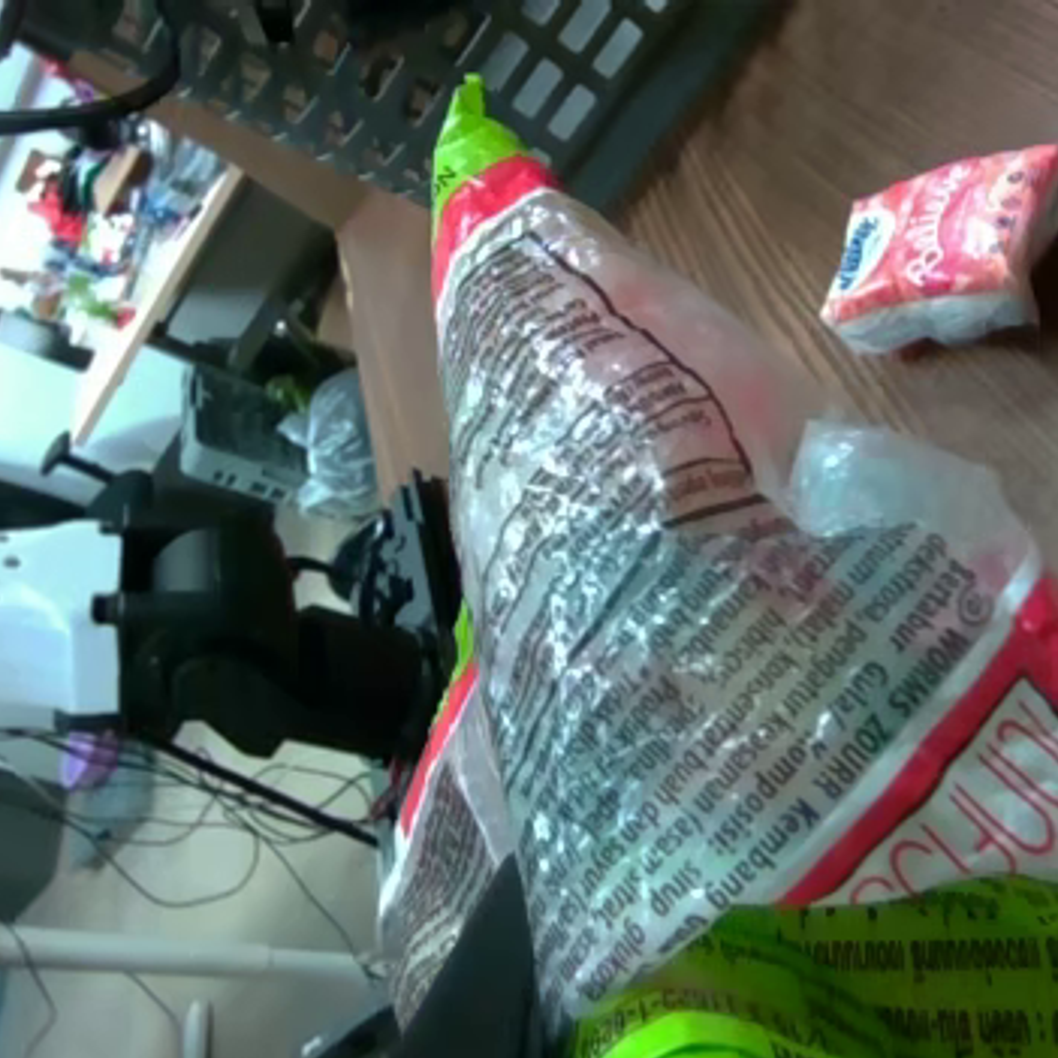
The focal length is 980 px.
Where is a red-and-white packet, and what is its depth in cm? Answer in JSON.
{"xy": [950, 230], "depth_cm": 29.3}
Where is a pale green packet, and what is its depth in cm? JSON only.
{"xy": [1005, 981], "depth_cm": 8.0}
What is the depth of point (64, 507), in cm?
279.1
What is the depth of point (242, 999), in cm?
240.9
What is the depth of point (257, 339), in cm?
252.5
